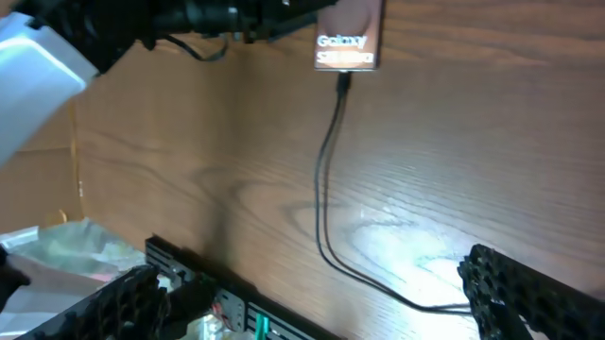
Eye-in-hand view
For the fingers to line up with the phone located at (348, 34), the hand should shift 5.0 cm to the right.
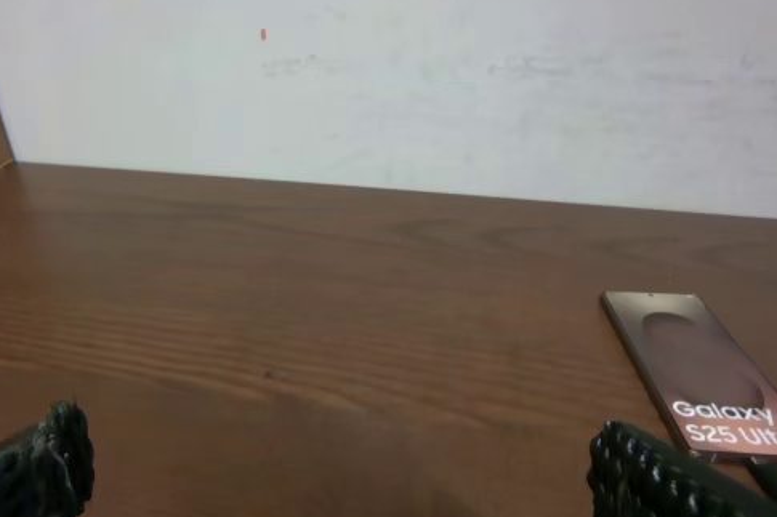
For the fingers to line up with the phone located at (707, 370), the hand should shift 23.8 cm to the right.
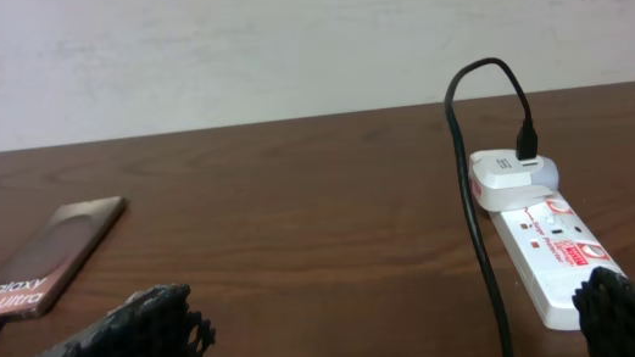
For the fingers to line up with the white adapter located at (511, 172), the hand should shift 11.4 cm to the right.
